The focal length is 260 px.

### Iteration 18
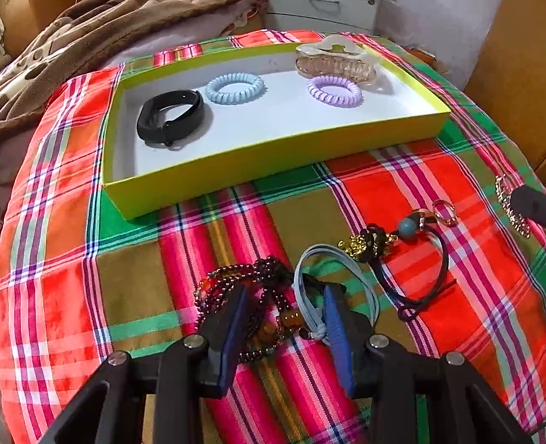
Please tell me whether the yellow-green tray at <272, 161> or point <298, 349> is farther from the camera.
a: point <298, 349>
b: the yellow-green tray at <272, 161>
b
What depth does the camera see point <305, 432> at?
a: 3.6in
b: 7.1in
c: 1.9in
a
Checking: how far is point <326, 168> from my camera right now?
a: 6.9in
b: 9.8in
a
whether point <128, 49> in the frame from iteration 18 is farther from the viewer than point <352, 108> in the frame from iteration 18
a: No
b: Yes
b

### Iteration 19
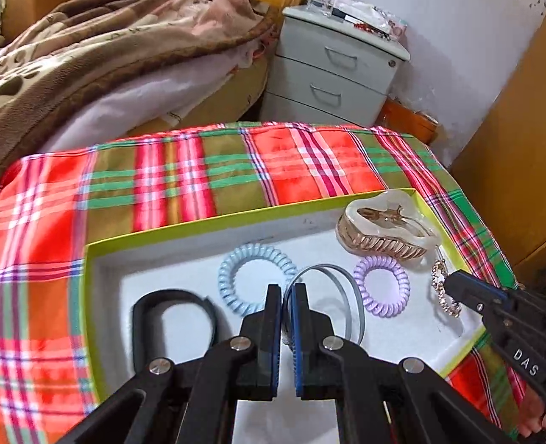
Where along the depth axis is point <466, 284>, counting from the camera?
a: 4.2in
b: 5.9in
b
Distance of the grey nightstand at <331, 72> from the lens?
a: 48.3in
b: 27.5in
b
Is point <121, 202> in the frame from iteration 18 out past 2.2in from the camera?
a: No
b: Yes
b
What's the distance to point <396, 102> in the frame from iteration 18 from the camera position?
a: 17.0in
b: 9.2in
b

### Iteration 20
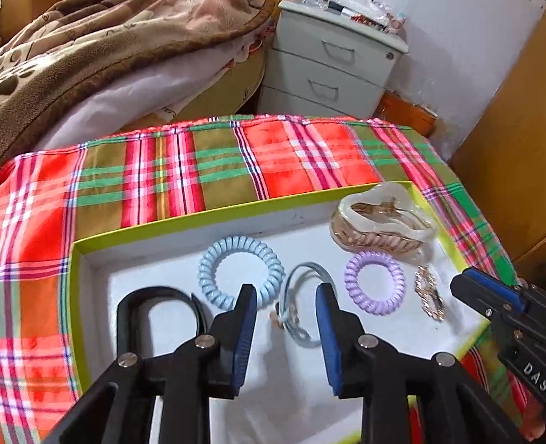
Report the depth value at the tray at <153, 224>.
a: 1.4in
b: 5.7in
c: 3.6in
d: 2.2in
b
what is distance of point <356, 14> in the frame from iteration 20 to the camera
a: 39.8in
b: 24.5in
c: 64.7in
b
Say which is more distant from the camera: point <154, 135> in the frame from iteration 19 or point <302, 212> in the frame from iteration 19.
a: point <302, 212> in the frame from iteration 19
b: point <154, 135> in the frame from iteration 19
b
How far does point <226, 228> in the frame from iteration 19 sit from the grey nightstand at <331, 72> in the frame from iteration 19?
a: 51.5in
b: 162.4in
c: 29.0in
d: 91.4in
c
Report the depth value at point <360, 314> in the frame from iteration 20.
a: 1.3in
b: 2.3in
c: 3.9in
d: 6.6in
d
